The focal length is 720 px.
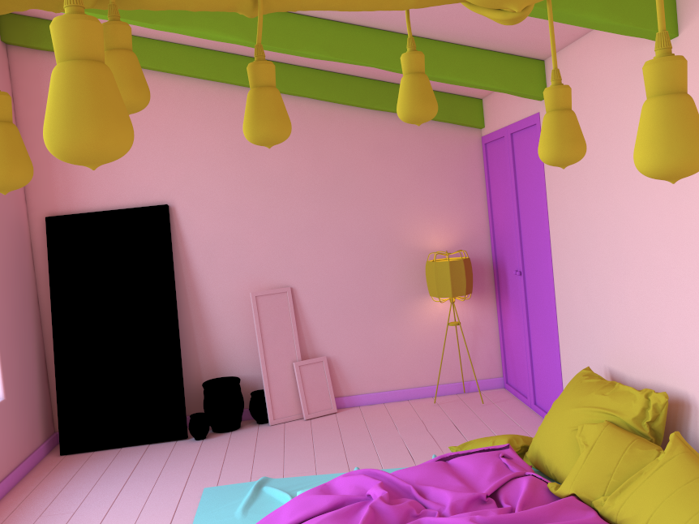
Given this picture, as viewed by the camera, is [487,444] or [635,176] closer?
[635,176]

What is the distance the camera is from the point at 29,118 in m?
6.85

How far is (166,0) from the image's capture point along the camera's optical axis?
1436mm

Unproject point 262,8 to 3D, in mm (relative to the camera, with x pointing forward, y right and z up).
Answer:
(1473, -179, 521)

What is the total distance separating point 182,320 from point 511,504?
4221 millimetres

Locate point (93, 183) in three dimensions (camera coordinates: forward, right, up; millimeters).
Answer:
(6940, -2462, 754)

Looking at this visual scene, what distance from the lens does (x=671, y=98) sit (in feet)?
3.24

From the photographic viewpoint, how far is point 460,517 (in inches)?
134

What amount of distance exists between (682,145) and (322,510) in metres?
3.30

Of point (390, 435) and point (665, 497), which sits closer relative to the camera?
point (665, 497)

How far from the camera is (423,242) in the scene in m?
7.24

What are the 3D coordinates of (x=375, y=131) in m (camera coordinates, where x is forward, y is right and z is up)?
(7.14, 0.25, 1.30)

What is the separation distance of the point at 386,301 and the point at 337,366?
0.81 meters

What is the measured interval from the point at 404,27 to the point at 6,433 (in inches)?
178

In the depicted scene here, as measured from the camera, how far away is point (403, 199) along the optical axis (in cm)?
720

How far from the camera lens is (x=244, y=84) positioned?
6890 mm

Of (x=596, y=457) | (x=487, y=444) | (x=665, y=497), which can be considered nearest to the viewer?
(x=665, y=497)

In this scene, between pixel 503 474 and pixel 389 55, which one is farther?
pixel 389 55

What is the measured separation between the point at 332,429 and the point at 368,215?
2111mm

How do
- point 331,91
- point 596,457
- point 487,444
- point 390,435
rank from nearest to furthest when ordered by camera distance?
point 596,457, point 487,444, point 390,435, point 331,91

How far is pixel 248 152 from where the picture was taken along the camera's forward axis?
23.1ft

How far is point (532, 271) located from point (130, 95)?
5.25 m

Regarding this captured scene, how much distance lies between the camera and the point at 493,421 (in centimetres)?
632
